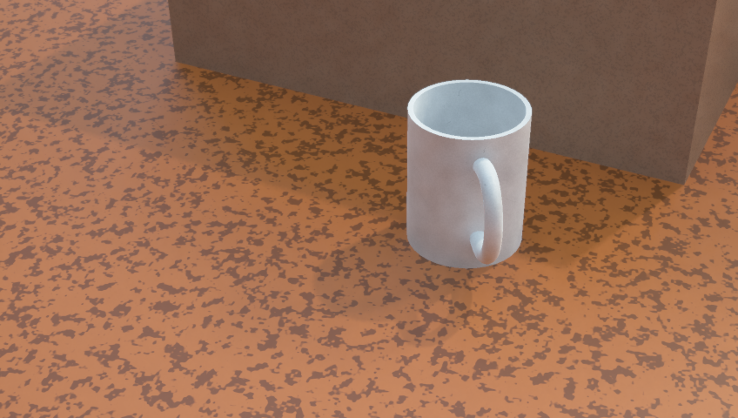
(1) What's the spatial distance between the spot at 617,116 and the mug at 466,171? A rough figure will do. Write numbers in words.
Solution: one hundred fifty-three millimetres
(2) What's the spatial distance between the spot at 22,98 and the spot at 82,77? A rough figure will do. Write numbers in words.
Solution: fifty millimetres
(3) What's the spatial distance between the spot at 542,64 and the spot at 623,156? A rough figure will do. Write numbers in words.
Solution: eighty millimetres
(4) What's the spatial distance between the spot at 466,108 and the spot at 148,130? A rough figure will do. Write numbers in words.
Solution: two hundred forty-five millimetres
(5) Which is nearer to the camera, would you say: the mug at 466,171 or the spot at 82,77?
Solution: the mug at 466,171
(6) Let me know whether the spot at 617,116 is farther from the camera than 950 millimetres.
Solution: no
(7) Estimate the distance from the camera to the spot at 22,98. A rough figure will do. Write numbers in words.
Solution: eight hundred nine millimetres
